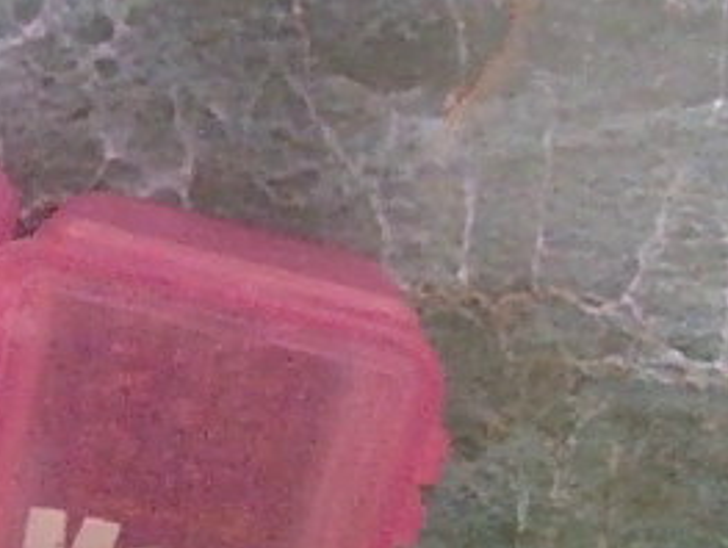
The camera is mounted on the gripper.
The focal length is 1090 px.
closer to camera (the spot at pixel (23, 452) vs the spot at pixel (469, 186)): the spot at pixel (23, 452)
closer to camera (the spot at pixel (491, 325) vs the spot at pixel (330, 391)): the spot at pixel (330, 391)
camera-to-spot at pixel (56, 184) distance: 3.2 inches
